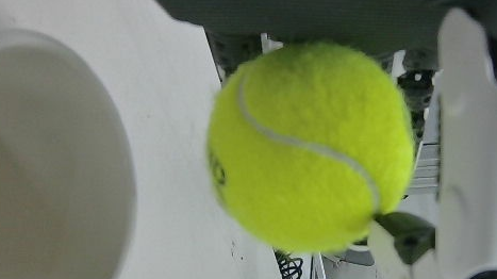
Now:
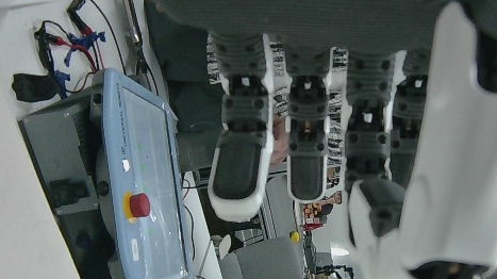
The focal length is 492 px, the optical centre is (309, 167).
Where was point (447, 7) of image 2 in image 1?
on the gripper
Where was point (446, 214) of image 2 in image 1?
moved
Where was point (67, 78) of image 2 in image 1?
out of view
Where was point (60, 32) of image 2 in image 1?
out of view
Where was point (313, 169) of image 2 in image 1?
moved
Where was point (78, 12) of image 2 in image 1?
out of view
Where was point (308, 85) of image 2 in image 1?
moved
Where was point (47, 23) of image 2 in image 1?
out of view
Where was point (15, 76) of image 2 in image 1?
out of view
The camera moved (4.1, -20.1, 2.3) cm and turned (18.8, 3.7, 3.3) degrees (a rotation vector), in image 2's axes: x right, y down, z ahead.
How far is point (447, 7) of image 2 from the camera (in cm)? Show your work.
In image 1: it moves with the camera, so can't triangulate
Depth by eye ≈ 7.7 cm
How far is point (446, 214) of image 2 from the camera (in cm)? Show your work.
In image 1: it moved, so can't triangulate
Depth by eye ≈ 8.6 cm
